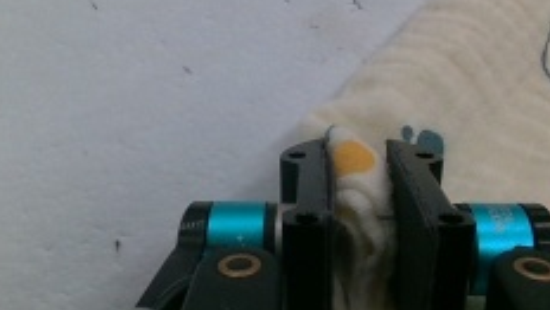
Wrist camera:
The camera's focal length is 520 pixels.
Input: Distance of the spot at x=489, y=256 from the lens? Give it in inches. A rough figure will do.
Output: ~3 inches
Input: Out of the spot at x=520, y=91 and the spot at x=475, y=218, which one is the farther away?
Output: the spot at x=520, y=91
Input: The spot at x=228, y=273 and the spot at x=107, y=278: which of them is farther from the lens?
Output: the spot at x=107, y=278
